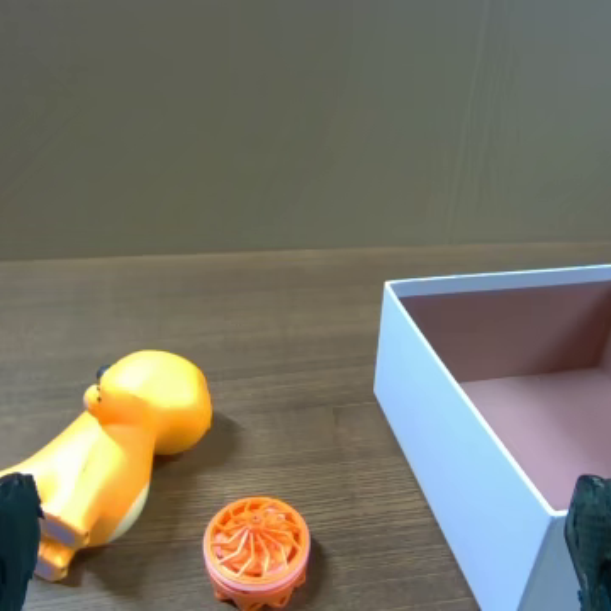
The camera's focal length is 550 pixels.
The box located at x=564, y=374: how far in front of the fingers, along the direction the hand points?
29.3 centimetres.
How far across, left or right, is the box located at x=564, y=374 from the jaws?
Right by 20.1 centimetres.
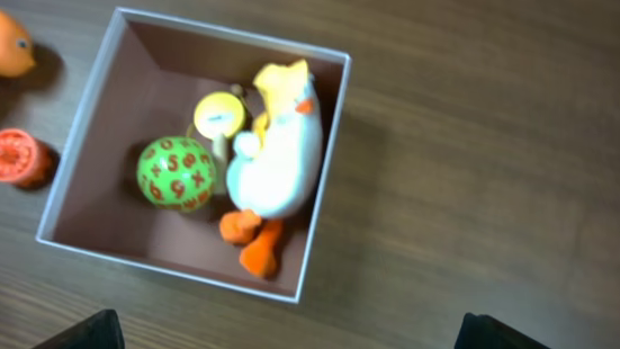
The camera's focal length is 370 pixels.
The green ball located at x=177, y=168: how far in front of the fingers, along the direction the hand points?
20.2 centimetres.
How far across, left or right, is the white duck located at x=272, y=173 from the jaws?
Left by 2.2 centimetres.
